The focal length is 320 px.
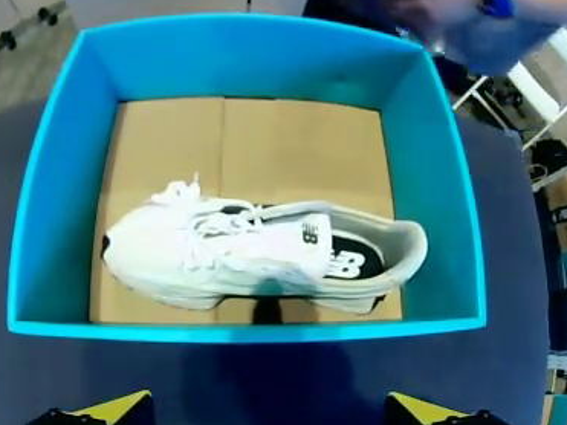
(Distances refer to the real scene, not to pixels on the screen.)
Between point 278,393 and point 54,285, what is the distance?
0.820ft

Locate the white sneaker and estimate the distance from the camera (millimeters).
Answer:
(249, 254), 240 millimeters

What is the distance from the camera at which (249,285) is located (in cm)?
24.6

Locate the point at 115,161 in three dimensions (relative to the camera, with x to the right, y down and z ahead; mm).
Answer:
(-200, -71, 351)

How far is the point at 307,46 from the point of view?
1.060 ft

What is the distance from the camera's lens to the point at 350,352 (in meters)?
0.323

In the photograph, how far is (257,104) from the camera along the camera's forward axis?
40.4 centimetres

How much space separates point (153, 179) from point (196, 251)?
0.497ft

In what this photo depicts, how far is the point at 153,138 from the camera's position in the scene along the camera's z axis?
0.368 m

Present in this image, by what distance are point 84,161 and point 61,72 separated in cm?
10.3

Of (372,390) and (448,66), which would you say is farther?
(448,66)

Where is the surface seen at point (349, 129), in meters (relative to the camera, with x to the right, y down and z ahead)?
(0.086, -0.113, 0.413)

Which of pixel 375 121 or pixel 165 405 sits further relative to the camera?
pixel 375 121

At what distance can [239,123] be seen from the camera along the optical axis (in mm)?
391

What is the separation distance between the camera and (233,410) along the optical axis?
0.933 ft

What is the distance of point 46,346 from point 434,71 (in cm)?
52.8

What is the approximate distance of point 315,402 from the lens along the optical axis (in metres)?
0.299

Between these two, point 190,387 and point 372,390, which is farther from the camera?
point 372,390
